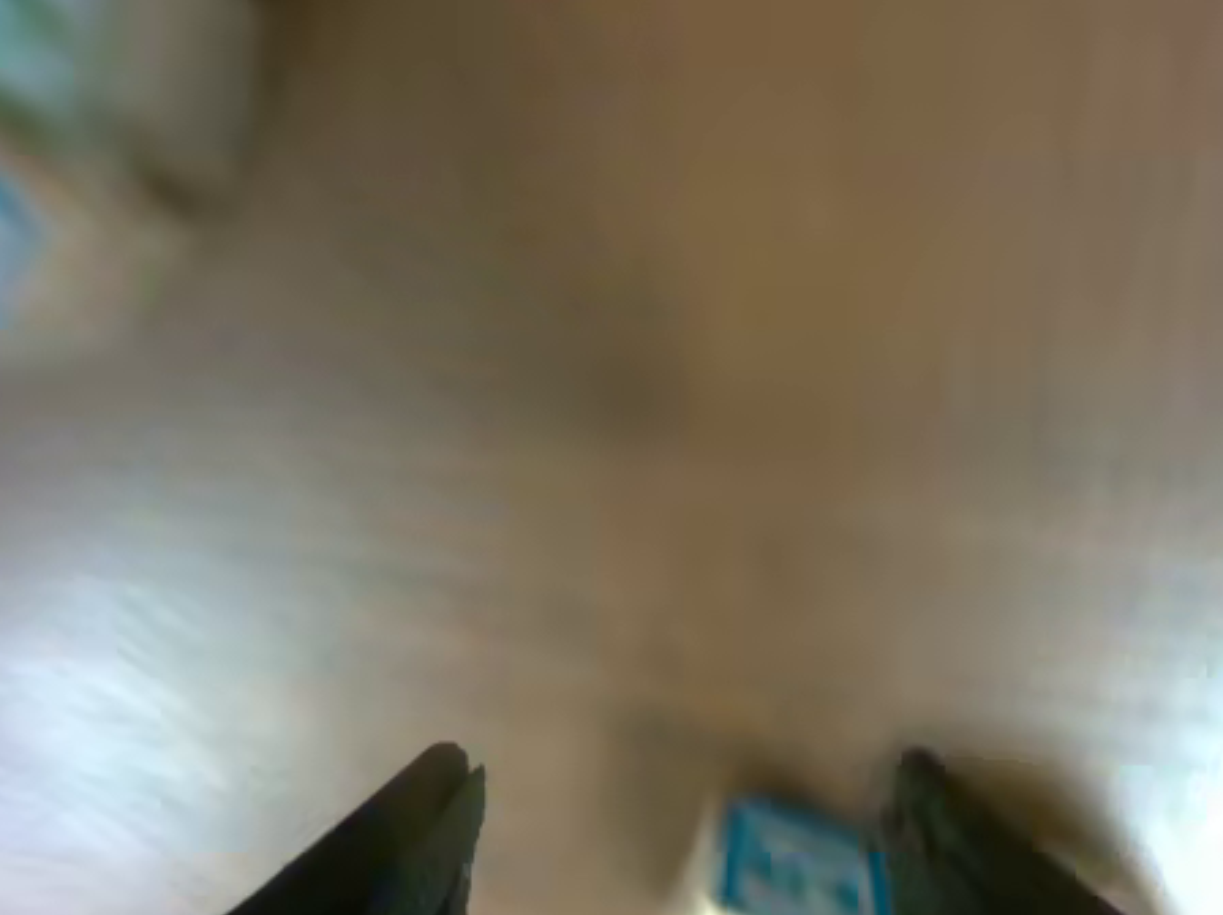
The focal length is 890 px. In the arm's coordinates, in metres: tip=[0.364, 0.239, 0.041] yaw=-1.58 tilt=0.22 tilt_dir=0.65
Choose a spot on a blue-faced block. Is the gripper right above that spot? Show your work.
Blue-faced block: at (799, 875)
Spot straight below the gripper: (717, 609)
Gap right in the picture ≈ 0.015 m
Gap up in the picture ≈ -0.040 m
Picture right, in the arm's axes = (cos(yaw), sin(yaw)) = (cos(-1.58), sin(-1.58)) = (-0.009, -1.000)
Picture up, in the arm's axes = (-sin(yaw), cos(yaw)) = (1.000, -0.009)
Move = gap right × picture right + gap up × picture up = 0.015 × (-0.009, -1.000) + (-0.040) × (1.000, -0.009) = (-0.040, -0.015) m
New position = tip + move = (0.364, 0.239) + (-0.040, -0.015) = (0.324, 0.224) m
Length of the move = √((-0.040)² + (-0.015)²) = 0.043 m
Lined up (within 0.02 m)? 0.043 ≥ 0.02, so no
